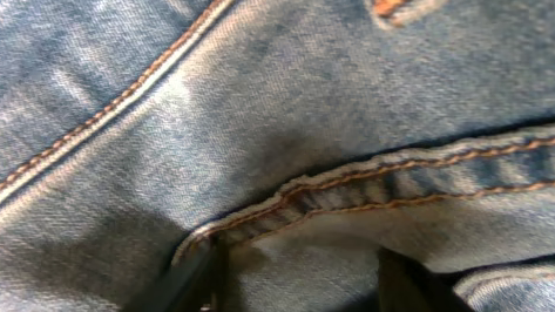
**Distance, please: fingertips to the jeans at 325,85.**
5 centimeters.

